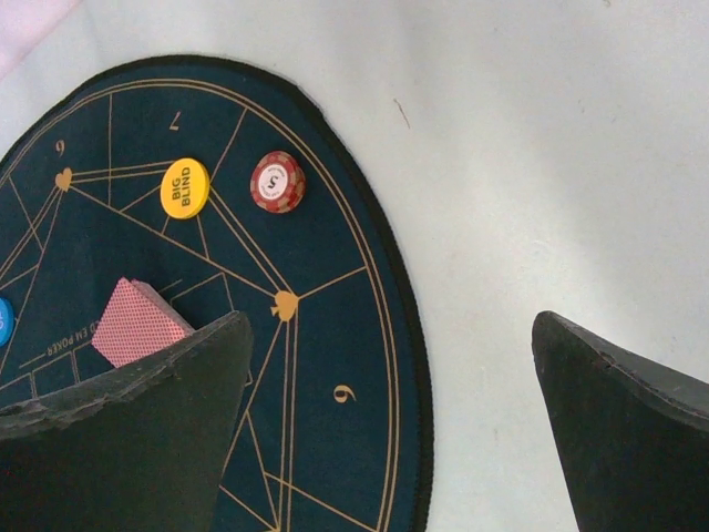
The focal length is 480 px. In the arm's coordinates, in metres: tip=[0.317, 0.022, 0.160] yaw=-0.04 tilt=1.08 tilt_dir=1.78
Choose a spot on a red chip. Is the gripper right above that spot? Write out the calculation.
Red chip: pixel (278, 180)
Going straight down, the gripper lands at: (499, 327)
Error right in the picture ≈ -0.149 m
Error up in the picture ≈ 0.106 m
Picture right, in the arm's axes = (cos(yaw), sin(yaw)) = (cos(-0.04), sin(-0.04)) = (0.999, -0.040)
Picture up, in the arm's axes = (-sin(yaw), cos(yaw)) = (0.040, 0.999)
Move = error right × picture right + error up × picture up = -0.149 × (0.999, -0.040) + 0.106 × (0.040, 0.999) = (-0.145, 0.112) m
Goal = tip + move = (0.317, 0.022) + (-0.145, 0.112) = (0.172, 0.134) m
Length of the move = √((-0.145)² + 0.112²) = 0.183 m
Lined up (within 0.02 m)? 0.183 ≥ 0.02, so no
